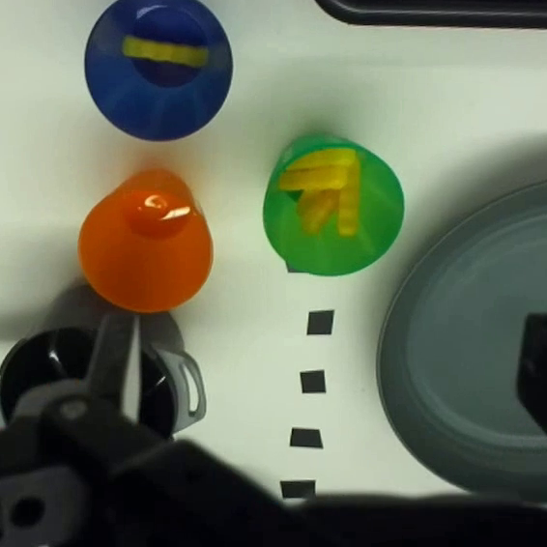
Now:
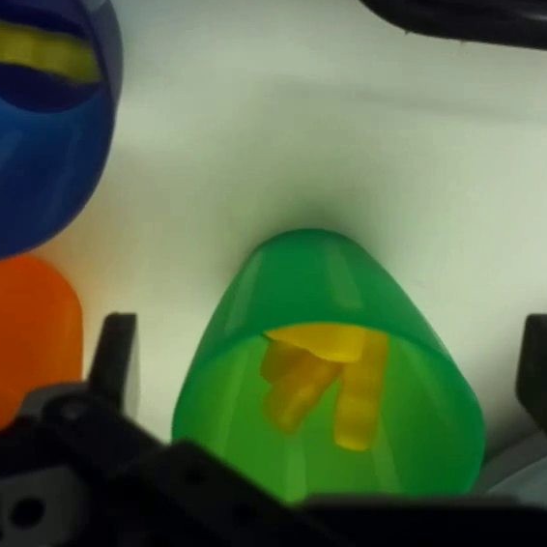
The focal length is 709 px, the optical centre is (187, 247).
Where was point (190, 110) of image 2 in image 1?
[250, 77]
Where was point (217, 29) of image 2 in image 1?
[261, 34]
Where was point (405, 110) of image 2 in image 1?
[357, 65]
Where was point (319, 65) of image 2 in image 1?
[312, 47]
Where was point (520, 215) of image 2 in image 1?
[422, 114]
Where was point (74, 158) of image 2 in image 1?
[204, 98]
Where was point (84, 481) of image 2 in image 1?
on the gripper
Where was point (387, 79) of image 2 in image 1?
[346, 51]
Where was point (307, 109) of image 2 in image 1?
[309, 70]
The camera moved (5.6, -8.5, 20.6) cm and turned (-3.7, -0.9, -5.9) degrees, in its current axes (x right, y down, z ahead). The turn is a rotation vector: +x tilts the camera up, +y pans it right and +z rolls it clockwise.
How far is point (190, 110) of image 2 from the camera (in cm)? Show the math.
In image 1: (250, 77)
Lens distortion: small
Corrected for the turn = (250, 77) rotated by (3.7, 0.9, 5.9) degrees = (282, 36)
Shift in x = 282 - 190 = 92 px
Pixels from centre = 282 - 187 = 95 px
Depth = (focal length * move right - pixels from centre * move ahead) / shift = (709 * 5.6 - 95 * 20.6) / 92 = (3970.4 - 1957) / 92 = 2013.4 / 92 = 21.9 cm
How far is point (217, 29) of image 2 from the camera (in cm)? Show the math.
In image 1: (261, 34)
Lens distortion: small
Corrected for the turn = (261, 34) rotated by (3.7, 0.9, 5.9) degrees = (298, -8)
Shift in x = 298 - 217 = 81 px
Pixels from centre = 298 - 187 = 111 px
Depth = (focal length * move right - pixels from centre * move ahead) / shift = (709 * 5.6 - 111 * 20.6) / 81 = (3970.4 - 2286.6) / 81 = 1683.8 / 81 = 20.8 cm
